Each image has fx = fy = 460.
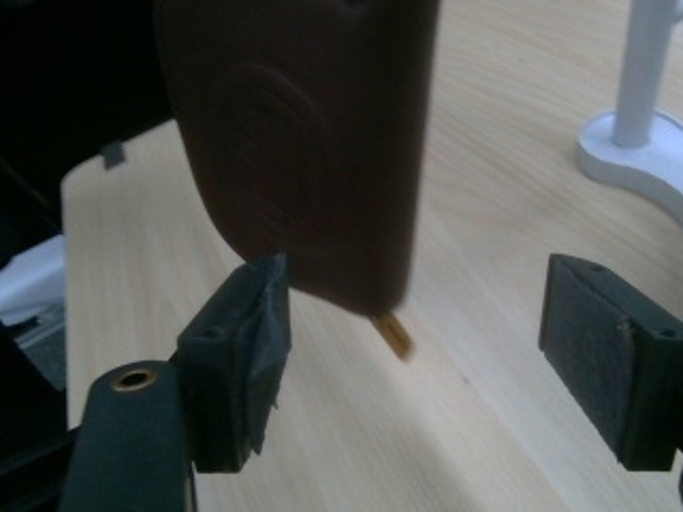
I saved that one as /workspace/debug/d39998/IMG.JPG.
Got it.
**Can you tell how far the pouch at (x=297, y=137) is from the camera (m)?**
0.125 m

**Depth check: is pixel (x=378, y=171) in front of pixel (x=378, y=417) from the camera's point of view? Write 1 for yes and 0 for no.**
1

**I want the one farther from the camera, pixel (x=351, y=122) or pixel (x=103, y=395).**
pixel (x=351, y=122)

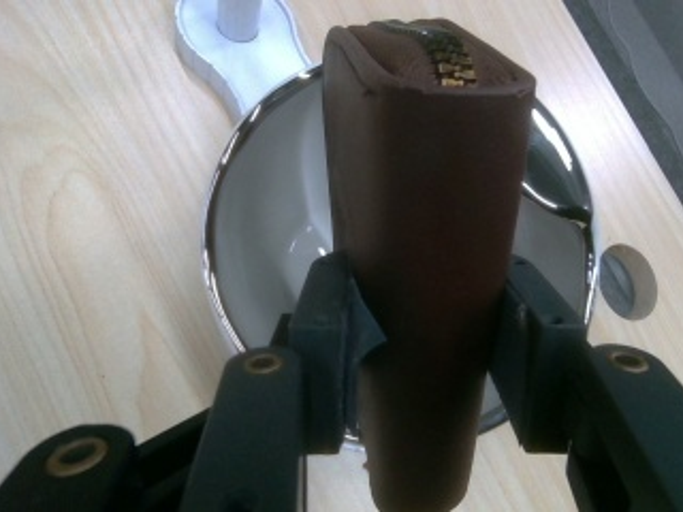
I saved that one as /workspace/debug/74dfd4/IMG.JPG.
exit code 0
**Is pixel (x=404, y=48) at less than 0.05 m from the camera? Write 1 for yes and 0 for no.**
0

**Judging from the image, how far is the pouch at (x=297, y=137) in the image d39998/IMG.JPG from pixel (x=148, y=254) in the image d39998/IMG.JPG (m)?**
0.241 m

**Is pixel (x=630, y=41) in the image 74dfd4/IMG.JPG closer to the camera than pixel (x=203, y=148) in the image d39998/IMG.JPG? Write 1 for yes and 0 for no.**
0

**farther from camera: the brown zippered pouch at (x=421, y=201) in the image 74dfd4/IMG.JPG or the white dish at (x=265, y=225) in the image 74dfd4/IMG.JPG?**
the white dish

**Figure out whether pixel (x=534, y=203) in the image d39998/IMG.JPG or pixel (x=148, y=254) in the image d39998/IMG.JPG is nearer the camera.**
pixel (x=534, y=203) in the image d39998/IMG.JPG

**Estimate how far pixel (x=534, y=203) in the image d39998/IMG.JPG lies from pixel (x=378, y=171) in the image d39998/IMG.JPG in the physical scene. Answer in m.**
0.178 m

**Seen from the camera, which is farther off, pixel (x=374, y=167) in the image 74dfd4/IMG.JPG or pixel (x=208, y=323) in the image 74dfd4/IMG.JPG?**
pixel (x=208, y=323) in the image 74dfd4/IMG.JPG

